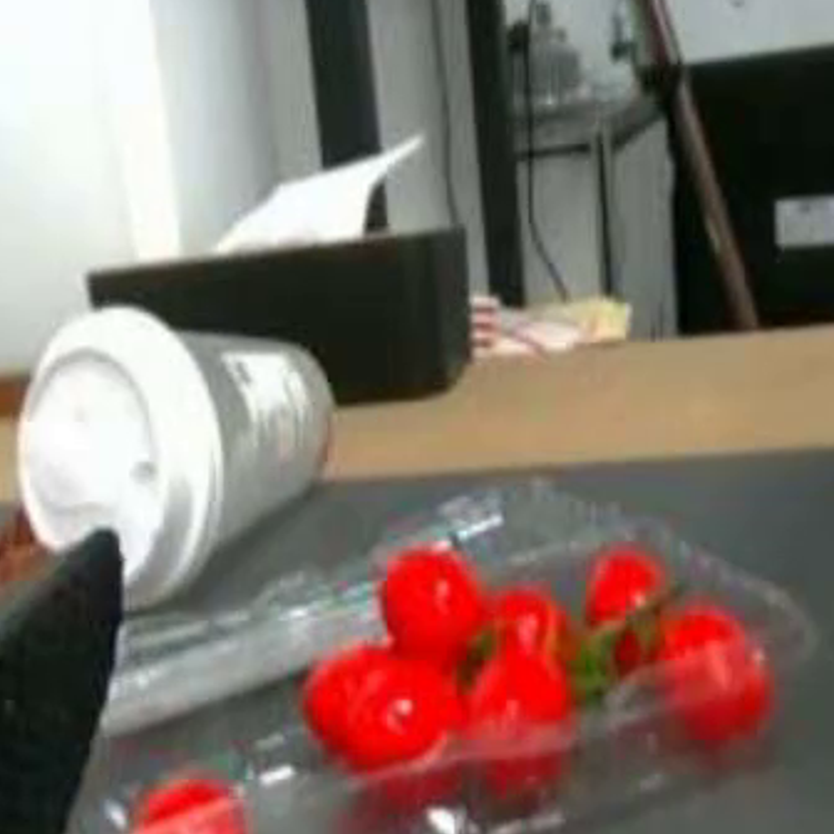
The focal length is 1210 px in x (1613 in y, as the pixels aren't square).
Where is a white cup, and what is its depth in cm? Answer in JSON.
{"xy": [162, 438], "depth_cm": 45.5}
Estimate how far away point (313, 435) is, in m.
0.58
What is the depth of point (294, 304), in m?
0.78
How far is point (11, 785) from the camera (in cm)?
10.0
